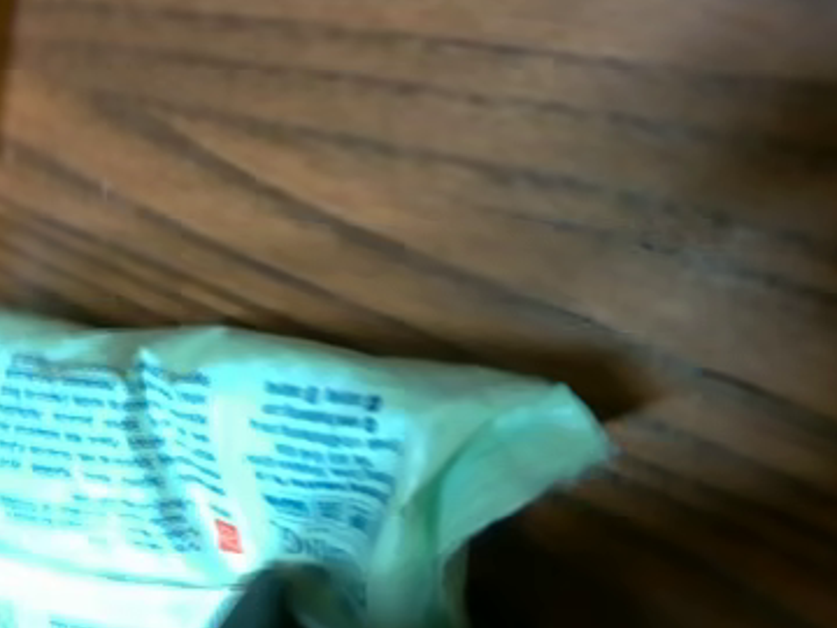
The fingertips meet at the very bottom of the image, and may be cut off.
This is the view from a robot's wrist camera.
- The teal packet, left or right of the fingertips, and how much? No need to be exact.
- left: 0.03 meters
